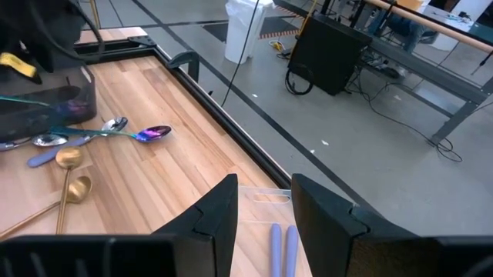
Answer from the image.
In an unmirrored copy of the camera image, which side of the gold spoon at (x=81, y=185) would the iridescent spoon at (x=155, y=133) appear on: left or right? Format: JSON
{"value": "right"}
If I poke the iridescent spoon at (x=155, y=133) on its left side, will it slide toward the centre of the photo? Format: JSON
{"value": "yes"}
Were the photo reflected across its vertical midline, where would the gold spoon at (x=81, y=185) end up, right or left? Format: JSON
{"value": "right"}
